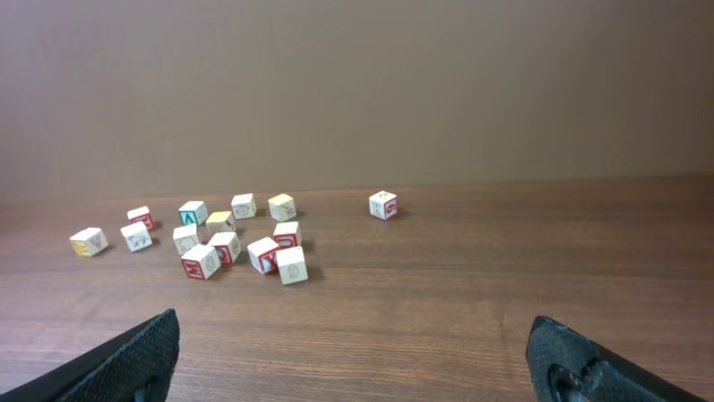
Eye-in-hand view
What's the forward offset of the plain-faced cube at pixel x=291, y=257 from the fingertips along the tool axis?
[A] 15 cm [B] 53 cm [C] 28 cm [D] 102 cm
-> [C] 28 cm
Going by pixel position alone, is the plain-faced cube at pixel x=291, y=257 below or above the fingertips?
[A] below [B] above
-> [B] above
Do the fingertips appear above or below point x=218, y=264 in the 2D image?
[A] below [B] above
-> [A] below
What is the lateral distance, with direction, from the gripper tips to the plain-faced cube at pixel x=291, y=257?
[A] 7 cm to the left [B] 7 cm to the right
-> [A] 7 cm to the left
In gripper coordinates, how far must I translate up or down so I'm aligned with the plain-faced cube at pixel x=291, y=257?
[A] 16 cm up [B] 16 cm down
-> [B] 16 cm down
